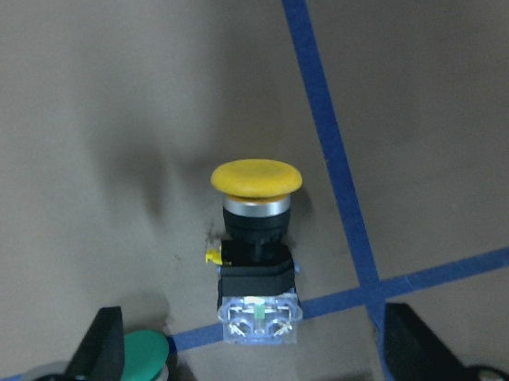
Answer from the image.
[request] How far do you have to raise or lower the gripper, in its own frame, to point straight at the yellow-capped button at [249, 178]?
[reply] Move 5.0 centimetres up.
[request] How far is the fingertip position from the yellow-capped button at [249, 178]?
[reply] That's about 5.2 centimetres.
